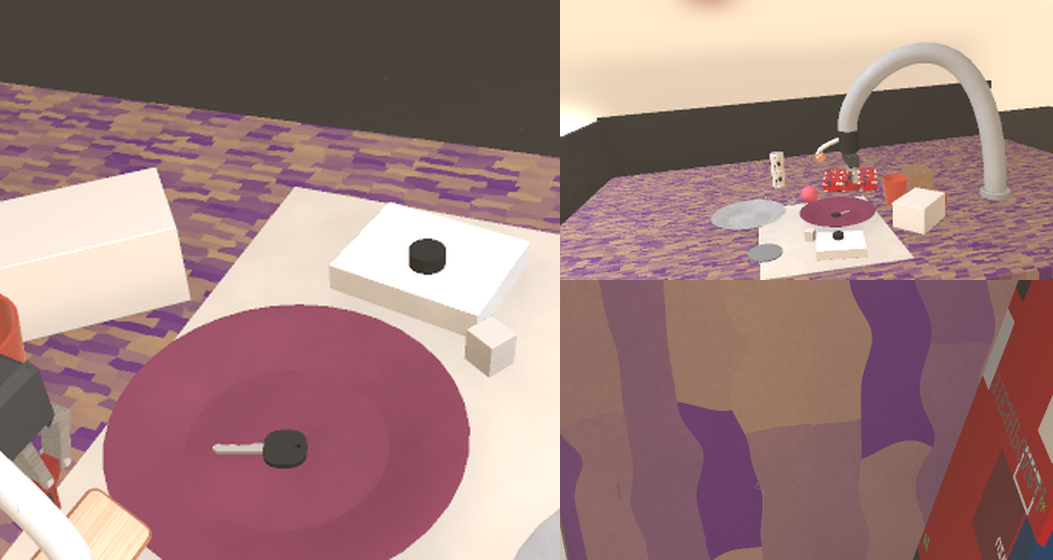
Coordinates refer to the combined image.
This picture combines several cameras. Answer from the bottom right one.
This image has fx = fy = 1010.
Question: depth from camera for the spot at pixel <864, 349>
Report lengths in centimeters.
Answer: 15.0 cm

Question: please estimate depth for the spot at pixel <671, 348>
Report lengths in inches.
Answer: 5.8 in

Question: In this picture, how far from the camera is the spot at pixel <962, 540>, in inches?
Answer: 5.8 in

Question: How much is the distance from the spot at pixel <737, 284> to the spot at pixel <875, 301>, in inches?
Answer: 0.8 in

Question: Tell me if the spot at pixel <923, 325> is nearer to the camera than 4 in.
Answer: no

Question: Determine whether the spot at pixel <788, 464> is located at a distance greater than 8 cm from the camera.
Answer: yes

